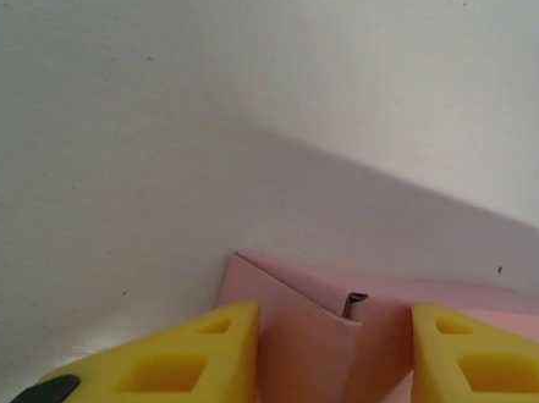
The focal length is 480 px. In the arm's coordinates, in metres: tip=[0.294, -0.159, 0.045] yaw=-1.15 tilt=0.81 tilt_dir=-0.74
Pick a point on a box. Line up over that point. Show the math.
Box: at (311, 346)
Spot straight below the gripper: (342, 327)
Gap right in the picture: about -0.011 m
Gap up in the picture: about 0.003 m
Picture right, in the arm's axes = (cos(yaw), sin(yaw)) = (cos(-1.15), sin(-1.15)) = (0.408, -0.913)
Picture up, in the arm's axes = (-sin(yaw), cos(yaw)) = (0.913, 0.408)
Move = gap right * picture right + gap up * picture up = -0.011 * (0.408, -0.913) + 0.003 * (0.913, 0.408) = (-0.002, 0.011) m
New position = tip + move = (0.294, -0.159) + (-0.002, 0.011) = (0.292, -0.148) m
Length of the move = sqrt((-0.002)^2 + 0.011^2) = 0.011 m
Lined up before moving (within 0.02 m)? 0.011 < 0.02, so yes
